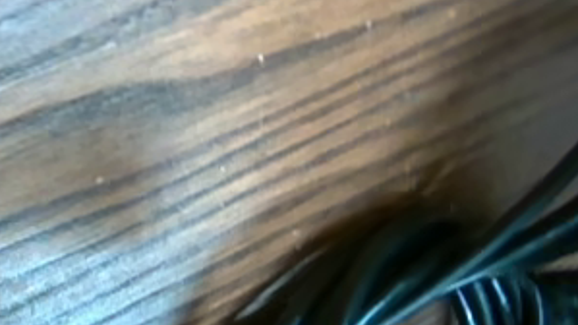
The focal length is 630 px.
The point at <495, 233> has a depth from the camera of 14.9 centimeters.
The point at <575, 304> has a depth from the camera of 17.6 centimeters.
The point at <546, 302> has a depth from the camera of 17.8 centimeters.
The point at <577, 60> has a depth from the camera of 16.6 centimeters.
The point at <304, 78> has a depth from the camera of 11.8 centimeters.
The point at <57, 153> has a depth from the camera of 9.4 centimeters.
